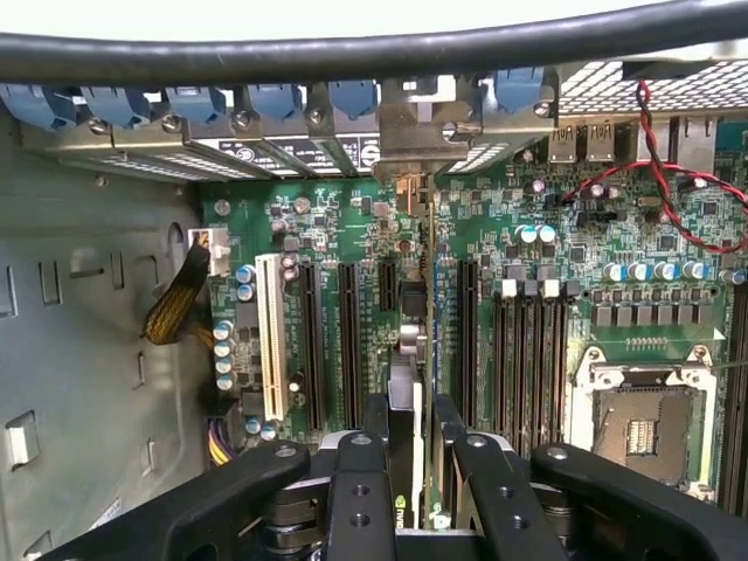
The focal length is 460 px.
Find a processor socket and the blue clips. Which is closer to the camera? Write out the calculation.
Processor socket: pixel (642, 427), depth ≈ 24.6 cm
Blue clips: pixel (351, 101), depth ≈ 11.4 cm
Depths: 11.4 < 24.6
Closer: blue clips
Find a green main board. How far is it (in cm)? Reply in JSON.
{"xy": [655, 234], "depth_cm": 23.4}
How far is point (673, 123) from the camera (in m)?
0.200
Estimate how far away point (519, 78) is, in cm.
10.9
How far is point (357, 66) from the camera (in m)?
0.077
